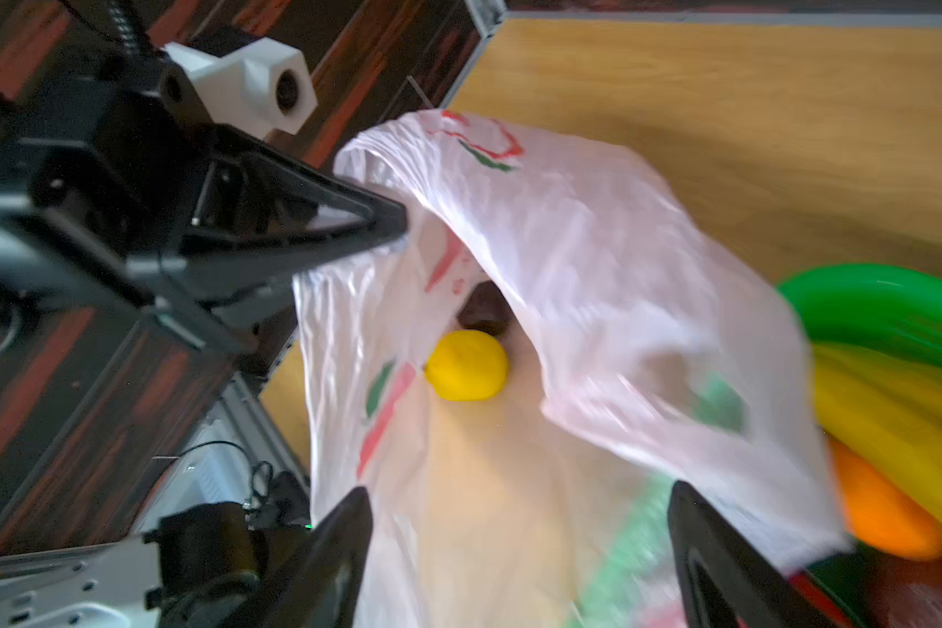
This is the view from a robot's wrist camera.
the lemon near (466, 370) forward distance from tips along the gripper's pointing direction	22.7 centimeters
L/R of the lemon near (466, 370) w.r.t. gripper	left
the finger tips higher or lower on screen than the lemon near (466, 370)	lower
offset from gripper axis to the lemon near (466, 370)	left 4.5 centimeters; down 13.9 centimeters
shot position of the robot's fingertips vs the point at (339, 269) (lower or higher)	lower
